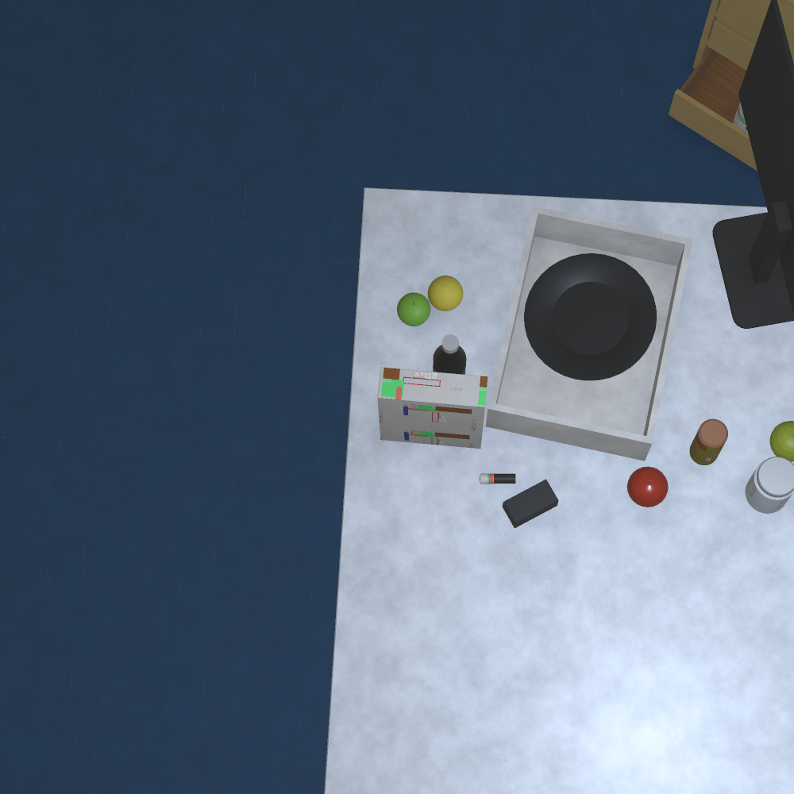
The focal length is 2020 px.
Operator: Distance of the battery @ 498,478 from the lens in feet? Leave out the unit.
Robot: 12.1
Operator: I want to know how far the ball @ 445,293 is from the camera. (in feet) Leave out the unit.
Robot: 12.3
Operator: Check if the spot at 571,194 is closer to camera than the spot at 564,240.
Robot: No
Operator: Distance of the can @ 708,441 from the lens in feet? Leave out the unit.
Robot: 11.8
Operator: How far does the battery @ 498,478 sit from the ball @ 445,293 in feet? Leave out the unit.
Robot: 1.2
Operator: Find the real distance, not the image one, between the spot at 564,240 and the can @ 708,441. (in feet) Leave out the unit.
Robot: 1.7
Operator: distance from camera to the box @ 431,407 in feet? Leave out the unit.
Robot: 11.5
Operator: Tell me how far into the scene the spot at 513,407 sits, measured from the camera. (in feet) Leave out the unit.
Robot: 11.9
